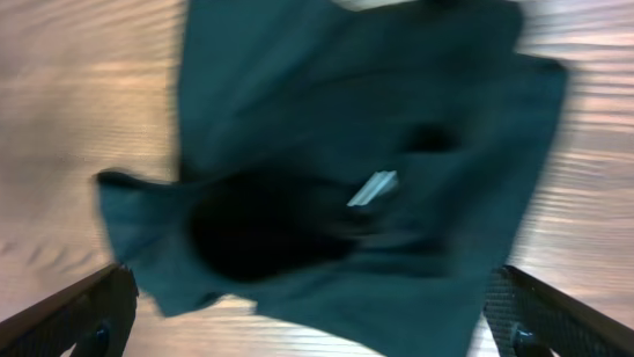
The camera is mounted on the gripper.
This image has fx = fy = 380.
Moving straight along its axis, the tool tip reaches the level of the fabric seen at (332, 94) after 150 millimetres.
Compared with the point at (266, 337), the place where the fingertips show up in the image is higher.
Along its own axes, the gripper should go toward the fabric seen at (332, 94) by 13 millimetres right and 5 millimetres up.
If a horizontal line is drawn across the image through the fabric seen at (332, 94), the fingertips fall below it.
